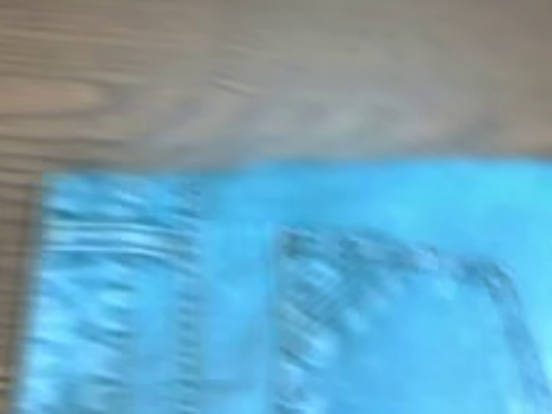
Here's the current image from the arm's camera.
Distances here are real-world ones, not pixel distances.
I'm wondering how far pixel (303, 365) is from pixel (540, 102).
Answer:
Roughly 0.171 meters.
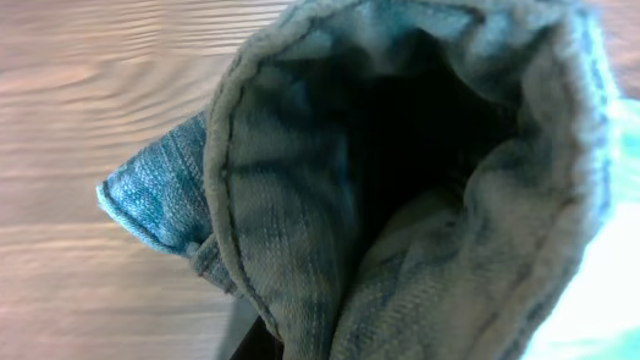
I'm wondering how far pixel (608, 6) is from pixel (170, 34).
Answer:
Roughly 0.324 meters.
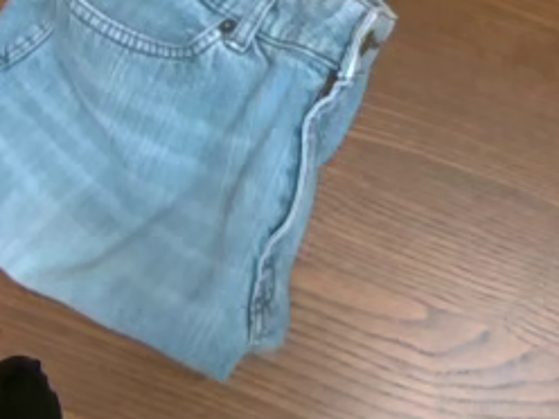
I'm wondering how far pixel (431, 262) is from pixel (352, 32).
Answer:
Roughly 0.152 meters.
